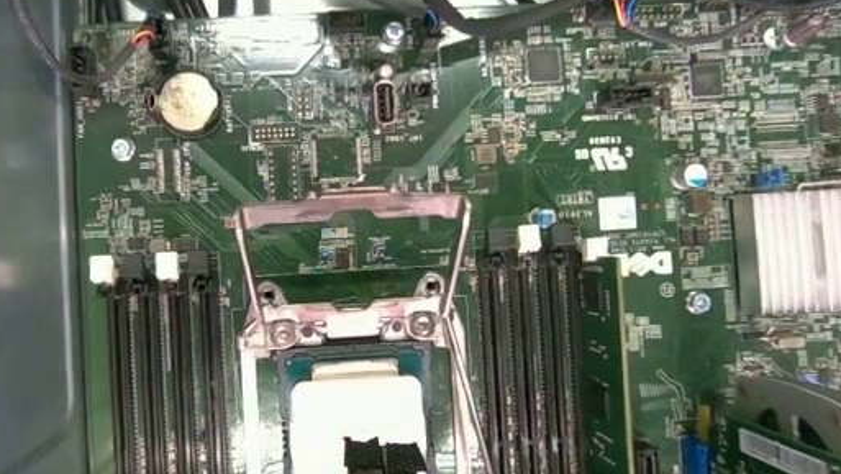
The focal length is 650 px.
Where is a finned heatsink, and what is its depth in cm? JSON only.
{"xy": [804, 241], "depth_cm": 22.0}
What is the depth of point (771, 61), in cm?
23.1
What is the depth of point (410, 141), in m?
0.226
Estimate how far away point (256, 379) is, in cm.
21.9
